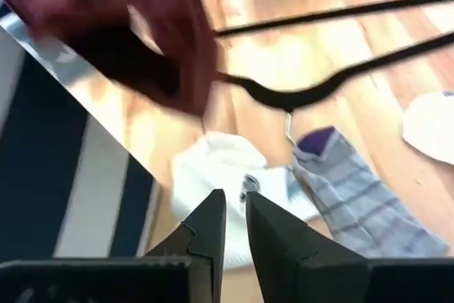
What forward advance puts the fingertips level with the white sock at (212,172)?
0.182 m more.
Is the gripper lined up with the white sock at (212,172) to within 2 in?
No.
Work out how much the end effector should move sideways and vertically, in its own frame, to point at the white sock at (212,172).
Move 0.008 m left and 0.067 m down.
